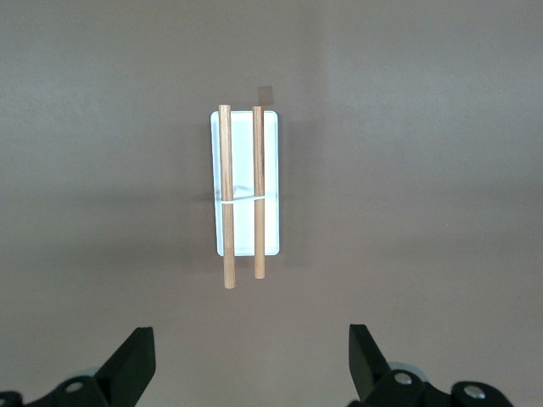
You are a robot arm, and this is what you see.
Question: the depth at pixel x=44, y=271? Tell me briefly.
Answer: Depth: 56.2 cm.

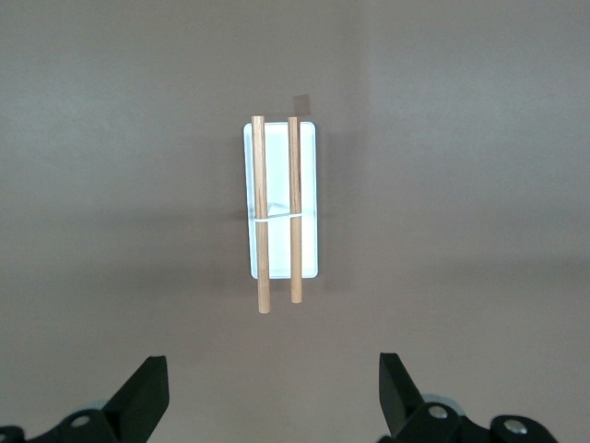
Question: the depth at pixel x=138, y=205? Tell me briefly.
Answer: Depth: 55.5 cm.

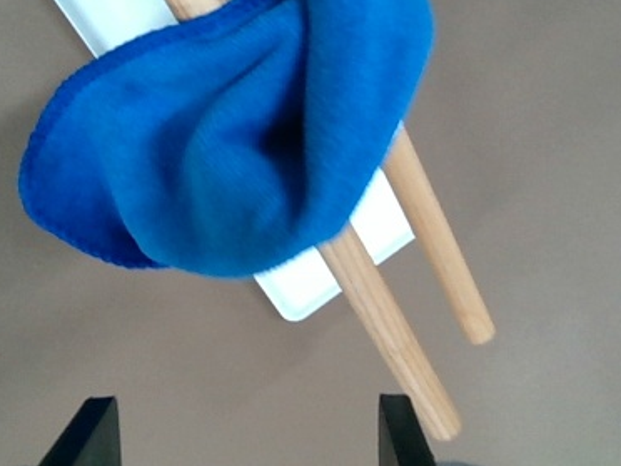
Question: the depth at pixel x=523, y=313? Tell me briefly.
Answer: Depth: 45.4 cm.

